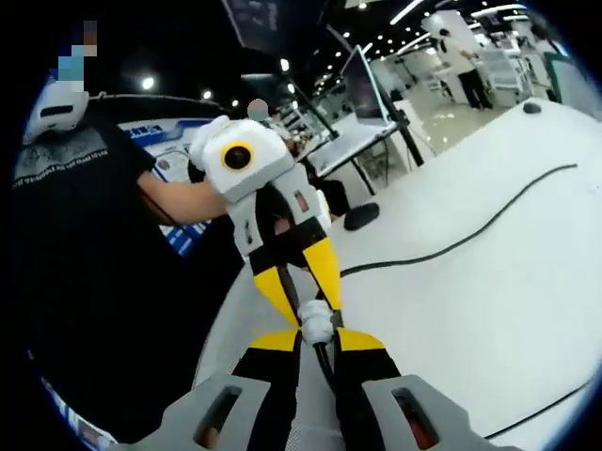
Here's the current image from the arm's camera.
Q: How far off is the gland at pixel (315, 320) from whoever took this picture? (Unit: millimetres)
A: Maybe 115mm.
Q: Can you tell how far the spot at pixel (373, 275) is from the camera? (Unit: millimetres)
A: Estimated at 341mm.
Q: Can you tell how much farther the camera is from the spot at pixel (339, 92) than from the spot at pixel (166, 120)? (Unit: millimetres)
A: By about 2510mm.
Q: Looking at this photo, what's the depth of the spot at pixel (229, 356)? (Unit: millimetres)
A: 213mm, roughly.
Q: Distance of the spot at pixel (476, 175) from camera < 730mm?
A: yes
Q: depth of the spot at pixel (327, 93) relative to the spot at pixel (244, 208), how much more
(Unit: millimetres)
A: 4130mm, approximately.
